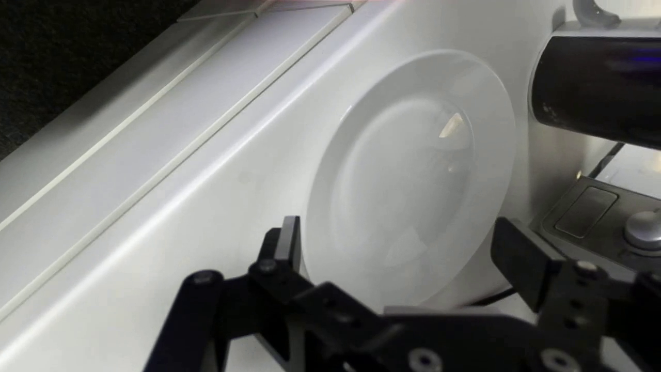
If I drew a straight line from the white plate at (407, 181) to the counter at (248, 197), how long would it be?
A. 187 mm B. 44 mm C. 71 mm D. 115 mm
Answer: D
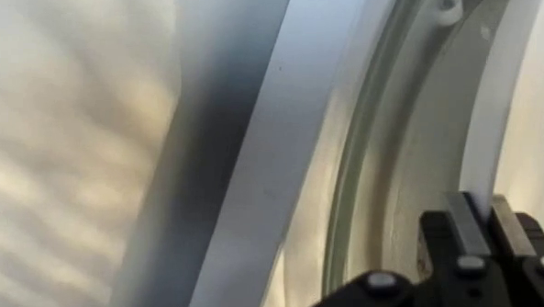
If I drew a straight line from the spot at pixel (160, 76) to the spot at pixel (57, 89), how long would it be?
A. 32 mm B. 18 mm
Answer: A
